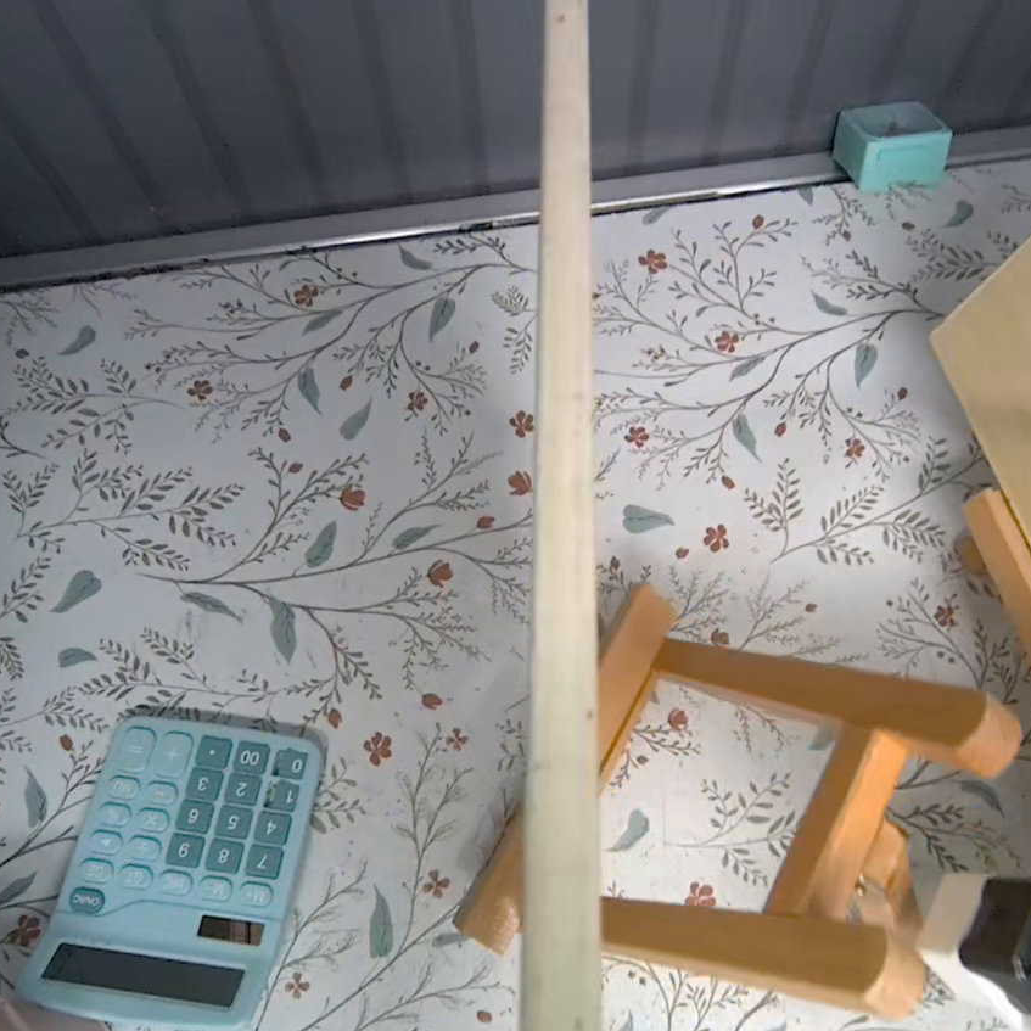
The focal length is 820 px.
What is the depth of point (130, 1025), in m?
0.394
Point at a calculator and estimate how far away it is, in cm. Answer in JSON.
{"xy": [175, 903], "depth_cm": 42.7}
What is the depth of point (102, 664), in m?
0.487
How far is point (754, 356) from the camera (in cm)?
53.7
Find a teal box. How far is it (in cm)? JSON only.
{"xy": [889, 149], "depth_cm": 54.1}
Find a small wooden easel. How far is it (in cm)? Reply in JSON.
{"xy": [791, 950], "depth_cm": 24.9}
